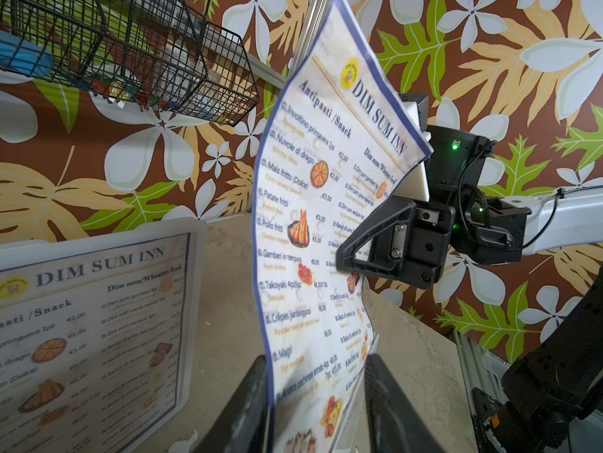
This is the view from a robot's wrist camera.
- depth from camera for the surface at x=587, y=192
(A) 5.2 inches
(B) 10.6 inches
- (B)
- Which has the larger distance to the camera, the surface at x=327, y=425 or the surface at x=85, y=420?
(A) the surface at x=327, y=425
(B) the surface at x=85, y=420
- (B)
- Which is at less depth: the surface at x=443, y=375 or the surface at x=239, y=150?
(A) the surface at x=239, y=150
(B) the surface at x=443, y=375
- (B)
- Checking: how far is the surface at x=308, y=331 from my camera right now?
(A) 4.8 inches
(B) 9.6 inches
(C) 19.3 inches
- (A)
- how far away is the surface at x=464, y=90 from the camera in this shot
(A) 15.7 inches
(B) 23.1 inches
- (B)
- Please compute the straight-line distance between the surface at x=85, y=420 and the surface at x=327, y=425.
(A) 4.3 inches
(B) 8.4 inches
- (B)
